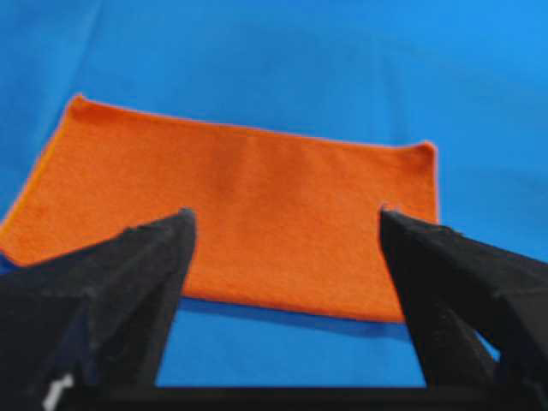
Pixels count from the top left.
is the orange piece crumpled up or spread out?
it's spread out flat.
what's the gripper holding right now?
it isn't holding anything between its fingers.
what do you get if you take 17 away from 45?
45 minus 17 is 28.
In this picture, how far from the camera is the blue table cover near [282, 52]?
approximately 508mm
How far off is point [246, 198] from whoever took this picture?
approximately 405mm
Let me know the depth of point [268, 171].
approximately 421mm
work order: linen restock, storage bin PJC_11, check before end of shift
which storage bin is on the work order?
bin PJC_11
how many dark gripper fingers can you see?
there are two dark gripper fingers in view.
